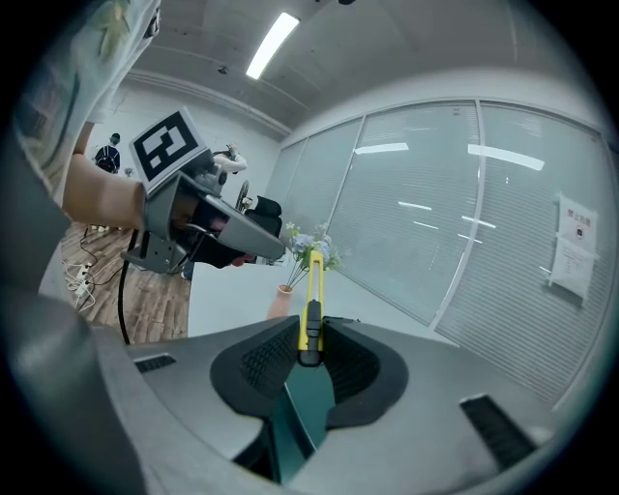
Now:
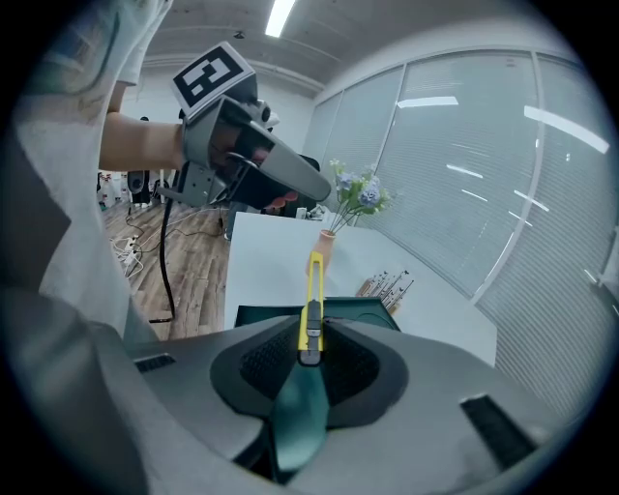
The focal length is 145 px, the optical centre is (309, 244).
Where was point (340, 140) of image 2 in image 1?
[302, 184]
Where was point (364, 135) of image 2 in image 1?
[323, 181]
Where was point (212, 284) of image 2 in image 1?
[168, 329]
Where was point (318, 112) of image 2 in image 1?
[283, 156]
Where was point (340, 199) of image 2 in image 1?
[296, 257]
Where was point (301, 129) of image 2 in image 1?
[266, 169]
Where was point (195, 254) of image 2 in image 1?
[150, 293]
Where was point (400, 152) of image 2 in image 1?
[354, 197]
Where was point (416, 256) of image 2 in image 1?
[373, 292]
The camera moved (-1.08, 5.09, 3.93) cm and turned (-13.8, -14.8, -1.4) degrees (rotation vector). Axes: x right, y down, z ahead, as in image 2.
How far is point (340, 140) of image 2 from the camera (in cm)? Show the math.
Same point in image 1: (302, 184)
Lens distortion: too large to triangulate
Depth by eye ~ 162.5 cm
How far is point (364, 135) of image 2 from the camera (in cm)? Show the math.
Same point in image 1: (323, 181)
Lens distortion: too large to triangulate
Depth by eye ~ 126.5 cm
